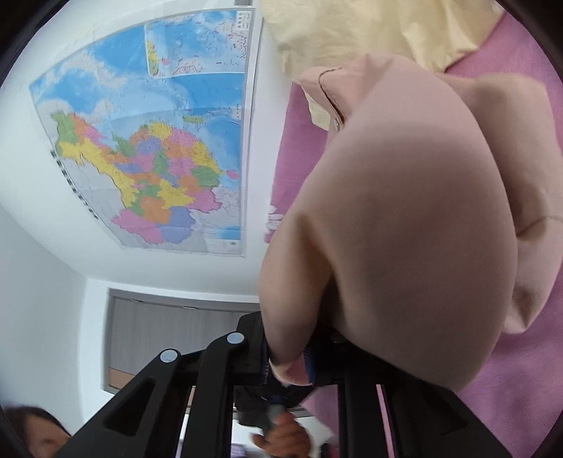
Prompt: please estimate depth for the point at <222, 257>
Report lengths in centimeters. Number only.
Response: 96.5

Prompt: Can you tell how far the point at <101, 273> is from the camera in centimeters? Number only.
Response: 123.8

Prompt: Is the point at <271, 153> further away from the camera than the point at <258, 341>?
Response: Yes

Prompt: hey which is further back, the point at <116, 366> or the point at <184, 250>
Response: point at <116, 366>

